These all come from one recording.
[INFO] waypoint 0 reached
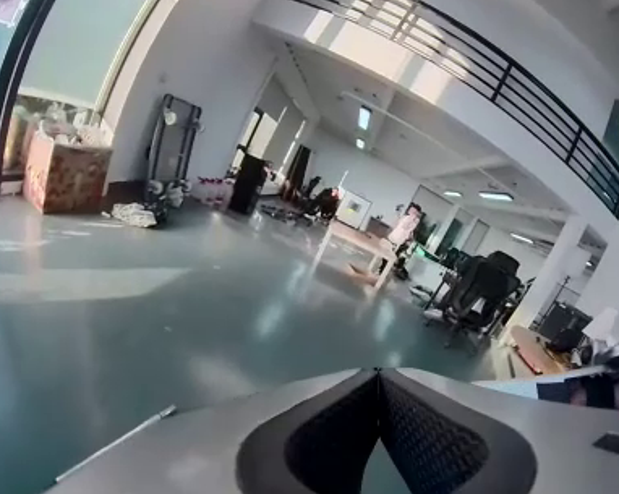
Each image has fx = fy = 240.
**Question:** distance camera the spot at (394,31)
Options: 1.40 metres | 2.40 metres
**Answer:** 2.40 metres

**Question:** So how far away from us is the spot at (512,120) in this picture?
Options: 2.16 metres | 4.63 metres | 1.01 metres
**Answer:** 2.16 metres

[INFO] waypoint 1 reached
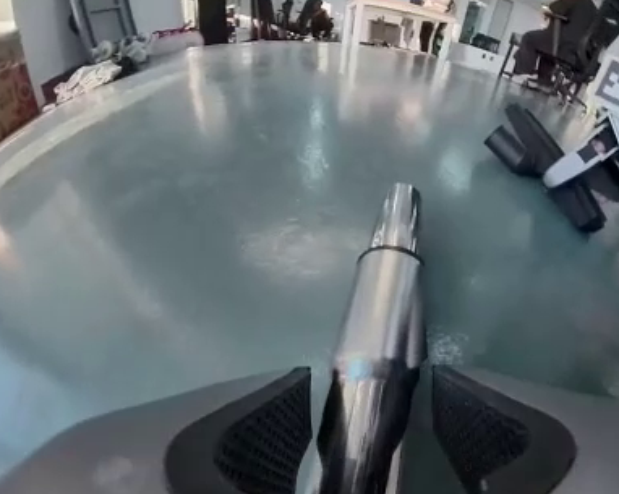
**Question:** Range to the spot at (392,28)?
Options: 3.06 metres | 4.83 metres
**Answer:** 4.83 metres

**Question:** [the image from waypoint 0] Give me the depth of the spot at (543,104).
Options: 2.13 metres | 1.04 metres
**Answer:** 2.13 metres

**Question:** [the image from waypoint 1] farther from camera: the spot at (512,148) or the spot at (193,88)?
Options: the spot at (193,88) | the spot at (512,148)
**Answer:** the spot at (193,88)

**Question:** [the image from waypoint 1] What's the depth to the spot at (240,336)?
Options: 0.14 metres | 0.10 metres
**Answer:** 0.14 metres

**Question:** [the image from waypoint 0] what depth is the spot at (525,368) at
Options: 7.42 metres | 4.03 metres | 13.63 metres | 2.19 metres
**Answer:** 2.19 metres

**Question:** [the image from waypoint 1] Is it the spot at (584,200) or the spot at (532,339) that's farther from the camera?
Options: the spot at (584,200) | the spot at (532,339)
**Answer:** the spot at (584,200)

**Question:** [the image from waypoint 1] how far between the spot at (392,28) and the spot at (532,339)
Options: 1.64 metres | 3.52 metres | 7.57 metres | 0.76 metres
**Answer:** 7.57 metres

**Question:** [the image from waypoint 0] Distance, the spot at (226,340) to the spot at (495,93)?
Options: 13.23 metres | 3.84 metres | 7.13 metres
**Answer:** 3.84 metres

